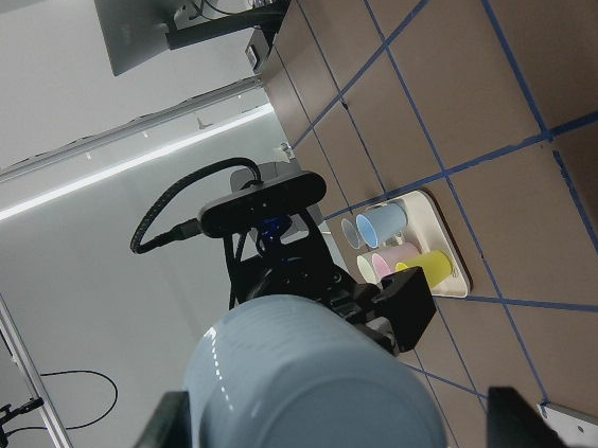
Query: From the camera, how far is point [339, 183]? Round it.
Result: It's about 128 centimetres away.
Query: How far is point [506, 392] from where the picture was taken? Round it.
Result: Close to 14 centimetres.
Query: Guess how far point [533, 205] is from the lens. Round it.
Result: I'd say 67 centimetres.
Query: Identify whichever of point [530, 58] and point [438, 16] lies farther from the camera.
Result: Point [438, 16], by depth.
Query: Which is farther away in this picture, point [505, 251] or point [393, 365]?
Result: I think point [505, 251].
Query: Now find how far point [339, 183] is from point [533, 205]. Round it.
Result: Roughly 65 centimetres in a straight line.
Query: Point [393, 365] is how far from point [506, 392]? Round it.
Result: roughly 3 centimetres
